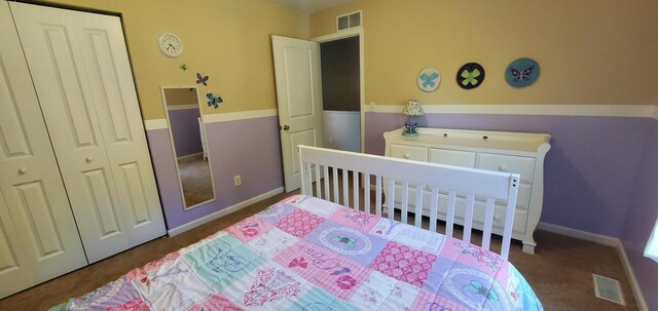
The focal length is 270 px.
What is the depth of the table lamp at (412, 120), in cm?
262.7
